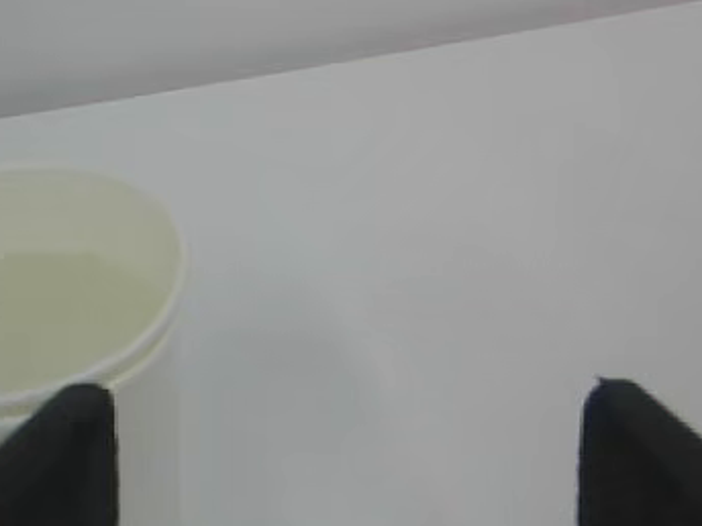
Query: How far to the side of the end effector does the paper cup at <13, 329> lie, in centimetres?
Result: I'd say 7.1 centimetres left.
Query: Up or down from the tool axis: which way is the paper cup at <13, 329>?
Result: It's down in the gripper's frame.
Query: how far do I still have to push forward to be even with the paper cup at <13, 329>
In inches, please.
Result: About 3.6 inches, forward only.
